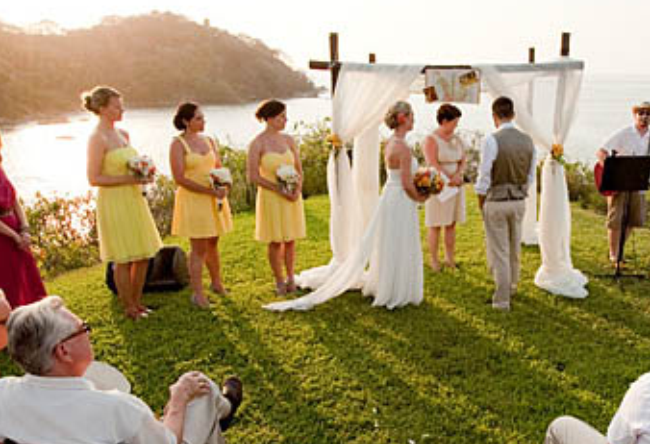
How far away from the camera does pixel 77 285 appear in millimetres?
8336

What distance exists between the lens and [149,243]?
22.7 feet

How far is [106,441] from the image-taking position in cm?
272

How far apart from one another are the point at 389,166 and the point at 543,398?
3040 millimetres

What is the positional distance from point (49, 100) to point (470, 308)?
52.0 ft

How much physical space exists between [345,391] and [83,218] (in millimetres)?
7019

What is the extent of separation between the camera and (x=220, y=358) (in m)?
5.85

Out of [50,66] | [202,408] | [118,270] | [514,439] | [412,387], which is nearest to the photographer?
[202,408]

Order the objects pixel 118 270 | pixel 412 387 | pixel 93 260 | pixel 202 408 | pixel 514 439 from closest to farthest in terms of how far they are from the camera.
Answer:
1. pixel 202 408
2. pixel 514 439
3. pixel 412 387
4. pixel 118 270
5. pixel 93 260

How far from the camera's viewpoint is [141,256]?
22.7 feet

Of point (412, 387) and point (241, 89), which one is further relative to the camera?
point (241, 89)

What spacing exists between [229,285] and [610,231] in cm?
470

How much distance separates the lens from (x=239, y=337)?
6.31m

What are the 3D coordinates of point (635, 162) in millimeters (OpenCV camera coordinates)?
(3602, -708, 7322)

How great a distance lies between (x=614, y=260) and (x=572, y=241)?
1381mm

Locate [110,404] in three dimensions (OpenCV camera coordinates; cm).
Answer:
(-83, 73, 273)

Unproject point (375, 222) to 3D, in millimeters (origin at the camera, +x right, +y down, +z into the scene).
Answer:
(562, 10, 7091)

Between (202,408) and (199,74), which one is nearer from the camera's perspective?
(202,408)

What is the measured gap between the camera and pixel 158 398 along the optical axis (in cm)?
522

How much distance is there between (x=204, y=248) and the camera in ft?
24.2

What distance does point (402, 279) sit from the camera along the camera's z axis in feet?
22.7

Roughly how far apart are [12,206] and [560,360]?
4787 mm
